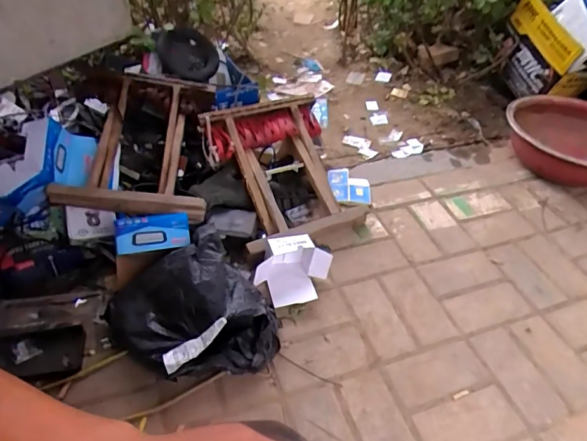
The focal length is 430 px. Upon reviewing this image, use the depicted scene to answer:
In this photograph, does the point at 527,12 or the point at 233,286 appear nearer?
the point at 233,286

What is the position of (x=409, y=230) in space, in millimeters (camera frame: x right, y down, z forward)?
(297, 27, 1103)

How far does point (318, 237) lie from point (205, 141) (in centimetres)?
39.7

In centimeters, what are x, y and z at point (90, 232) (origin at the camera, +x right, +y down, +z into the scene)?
(-44.5, 2.7, 94.4)

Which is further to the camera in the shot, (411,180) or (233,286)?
(411,180)

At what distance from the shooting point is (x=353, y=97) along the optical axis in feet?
5.603

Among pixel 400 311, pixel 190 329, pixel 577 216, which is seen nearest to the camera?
pixel 190 329

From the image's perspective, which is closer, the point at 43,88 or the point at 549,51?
the point at 43,88

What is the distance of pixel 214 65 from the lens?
1305 millimetres

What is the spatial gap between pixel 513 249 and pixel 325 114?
0.839m

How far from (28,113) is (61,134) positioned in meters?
0.171

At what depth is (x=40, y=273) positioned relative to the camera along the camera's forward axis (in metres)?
0.925

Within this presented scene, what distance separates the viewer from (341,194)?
1187 mm

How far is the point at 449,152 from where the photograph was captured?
1383 millimetres

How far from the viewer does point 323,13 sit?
8.549 feet

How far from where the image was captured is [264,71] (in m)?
1.852

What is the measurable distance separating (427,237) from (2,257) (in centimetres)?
96.4

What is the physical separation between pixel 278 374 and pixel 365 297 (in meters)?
0.264

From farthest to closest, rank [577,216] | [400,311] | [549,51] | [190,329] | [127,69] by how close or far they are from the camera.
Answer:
1. [549,51]
2. [127,69]
3. [577,216]
4. [400,311]
5. [190,329]

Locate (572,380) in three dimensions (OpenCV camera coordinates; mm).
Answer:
(531, 305, 821)

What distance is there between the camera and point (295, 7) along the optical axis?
247.0 centimetres

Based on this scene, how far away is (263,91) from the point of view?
1.725 metres

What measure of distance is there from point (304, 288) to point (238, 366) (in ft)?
0.815
